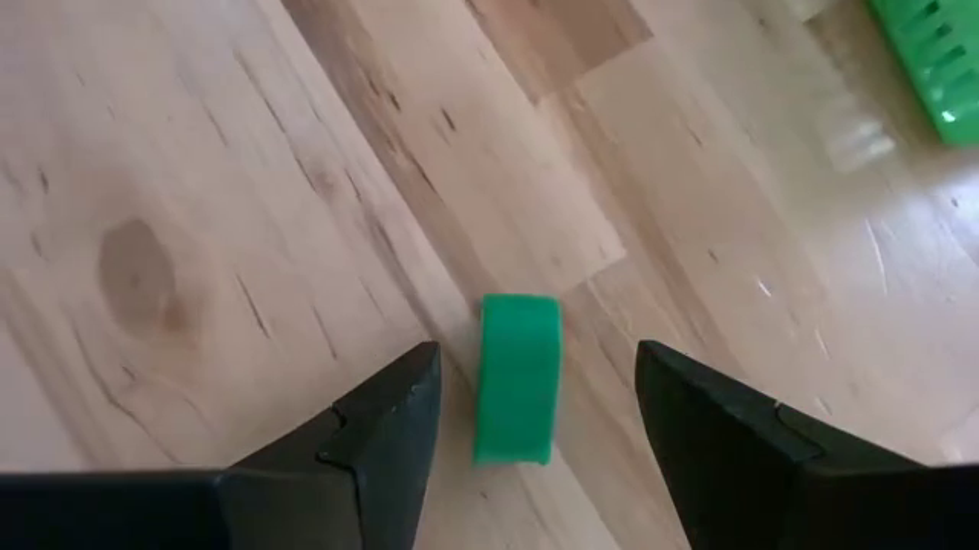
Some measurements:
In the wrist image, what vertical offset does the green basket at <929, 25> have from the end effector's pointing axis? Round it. Up: 7 centimeters.
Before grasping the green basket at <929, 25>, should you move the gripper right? Yes.
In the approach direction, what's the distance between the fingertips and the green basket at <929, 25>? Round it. 6 centimeters.
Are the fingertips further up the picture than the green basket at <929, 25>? No.
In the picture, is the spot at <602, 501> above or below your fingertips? Below.
